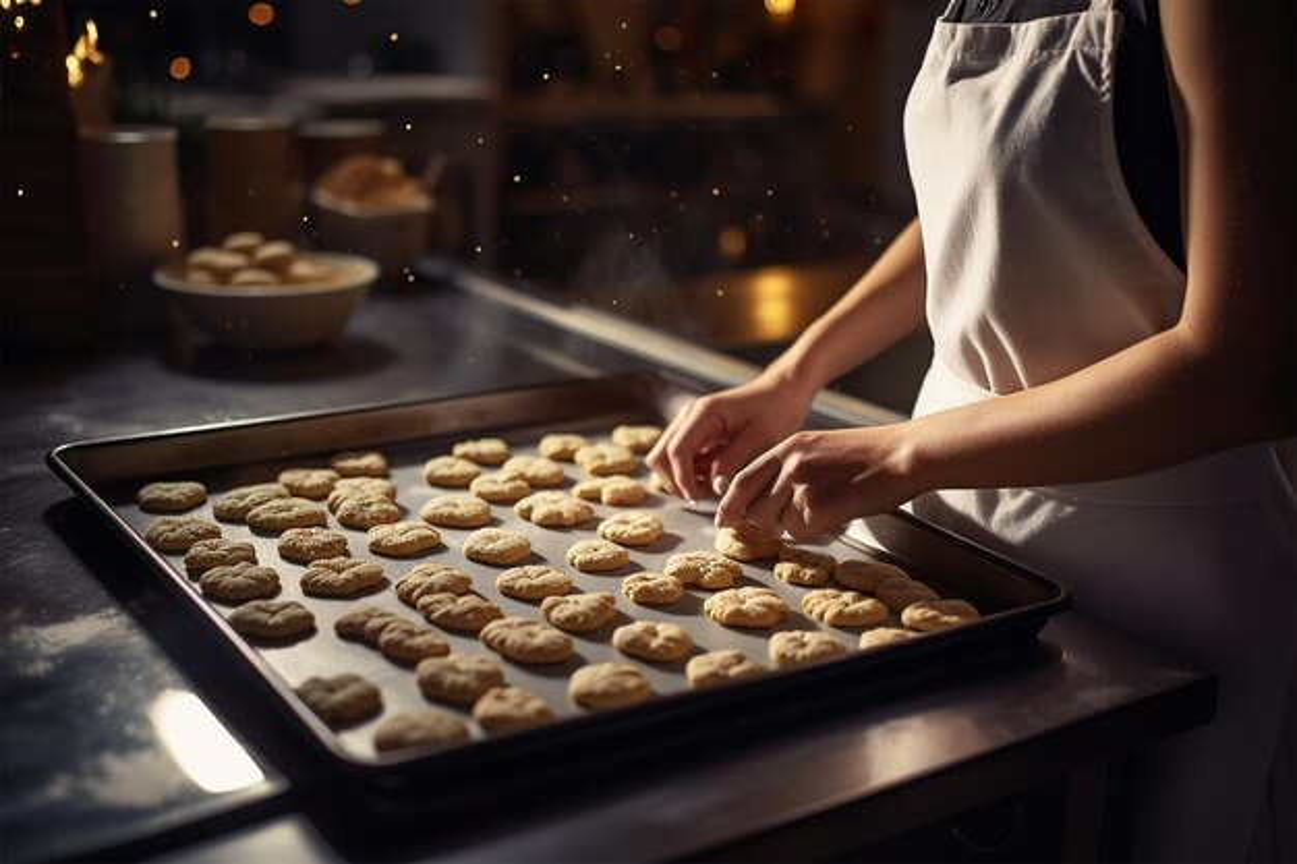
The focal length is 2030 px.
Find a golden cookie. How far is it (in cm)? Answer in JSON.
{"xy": [527, 641], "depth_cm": 117.2}
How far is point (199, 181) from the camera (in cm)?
201.7
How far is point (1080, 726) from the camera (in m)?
1.106
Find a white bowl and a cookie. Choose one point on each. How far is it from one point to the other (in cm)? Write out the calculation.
White bowl: pixel (274, 305), depth ~ 180.8 cm
Cookie: pixel (419, 730), depth ~ 106.2 cm
Difference across the image ~ 34.3 cm
Depth difference = 180.8 - 106.2 = 74.6 cm
Distance = sqrt(difference across the image**2 + depth difference**2) = sqrt(34.3**2 + 74.6**2) = 82.1 cm
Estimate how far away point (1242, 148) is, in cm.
109.3
